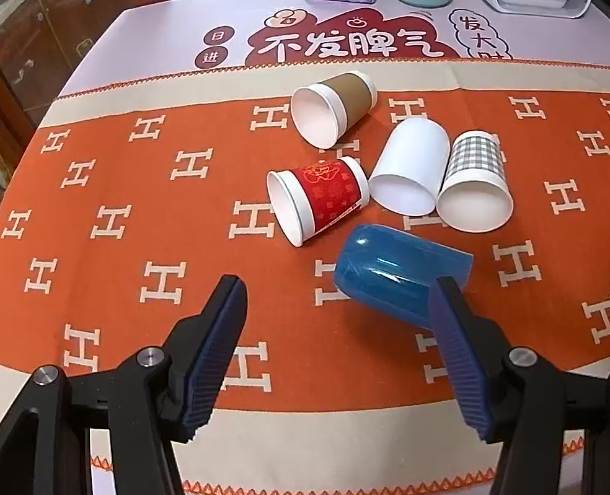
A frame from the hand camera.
Tell me if point (359, 376) is nearer to the camera than 130 millimetres. Write 1 for yes and 0 for no.
0

Judging from the image, how far is point (393, 100) from point (152, 277)?
360 millimetres.

Estimate depth: point (576, 188).
365 millimetres.

What's the length of the vector from point (106, 197) to point (154, 24)?
437 millimetres.

